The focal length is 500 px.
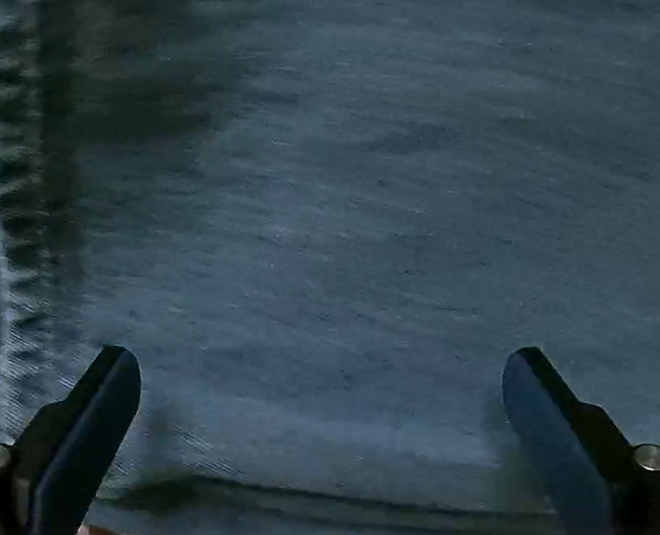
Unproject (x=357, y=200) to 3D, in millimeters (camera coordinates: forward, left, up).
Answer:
(130, -7, 17)

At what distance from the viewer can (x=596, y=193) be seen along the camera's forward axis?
12.9 cm

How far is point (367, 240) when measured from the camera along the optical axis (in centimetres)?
13.0

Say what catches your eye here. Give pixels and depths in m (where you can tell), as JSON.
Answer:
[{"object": "jeans", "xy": [405, 168], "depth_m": 0.128}, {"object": "hem", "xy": [15, 160]}]

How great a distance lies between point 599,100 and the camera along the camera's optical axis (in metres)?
0.12

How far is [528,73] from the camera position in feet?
0.41

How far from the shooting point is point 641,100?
12.6 centimetres

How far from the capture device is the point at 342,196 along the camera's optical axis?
5.11 inches

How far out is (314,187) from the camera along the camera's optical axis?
130 mm

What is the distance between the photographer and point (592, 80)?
0.408 feet
